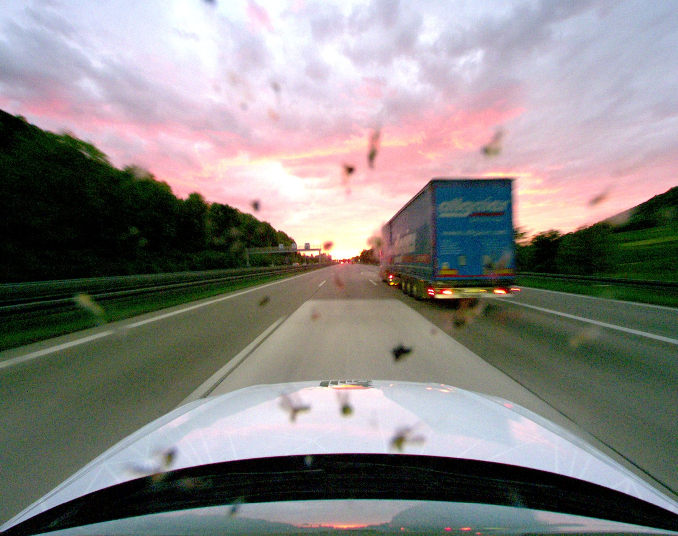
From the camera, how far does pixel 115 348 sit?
5796 millimetres

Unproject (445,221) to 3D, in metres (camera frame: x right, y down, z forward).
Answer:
(2.90, -1.26, 8.67)

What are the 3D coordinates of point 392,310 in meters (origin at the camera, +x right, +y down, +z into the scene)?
(1.64, 1.26, 9.76)

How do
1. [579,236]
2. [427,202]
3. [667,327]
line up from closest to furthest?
[667,327] < [427,202] < [579,236]

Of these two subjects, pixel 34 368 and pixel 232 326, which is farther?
pixel 232 326

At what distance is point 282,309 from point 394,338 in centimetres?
494

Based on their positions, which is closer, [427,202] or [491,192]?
[491,192]

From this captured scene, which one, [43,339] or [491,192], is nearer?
[43,339]

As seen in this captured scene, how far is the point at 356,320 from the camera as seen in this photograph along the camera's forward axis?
824 cm

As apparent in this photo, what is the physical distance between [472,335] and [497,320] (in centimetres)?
205

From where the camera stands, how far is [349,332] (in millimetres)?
6790

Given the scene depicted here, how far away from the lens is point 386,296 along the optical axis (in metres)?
13.7

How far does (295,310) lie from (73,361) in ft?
18.4

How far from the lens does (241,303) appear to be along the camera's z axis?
11.9 meters

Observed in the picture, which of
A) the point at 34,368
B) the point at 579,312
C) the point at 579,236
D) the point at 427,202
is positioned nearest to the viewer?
the point at 34,368

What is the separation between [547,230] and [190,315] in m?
79.1

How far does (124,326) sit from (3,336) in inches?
80.5

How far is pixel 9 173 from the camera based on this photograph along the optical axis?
36188 millimetres

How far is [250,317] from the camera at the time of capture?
351 inches

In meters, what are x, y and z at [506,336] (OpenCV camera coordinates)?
(3.25, 1.30, 6.22)

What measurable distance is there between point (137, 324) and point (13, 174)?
4369 centimetres

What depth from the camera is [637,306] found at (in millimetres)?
9542

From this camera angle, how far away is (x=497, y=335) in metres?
6.23
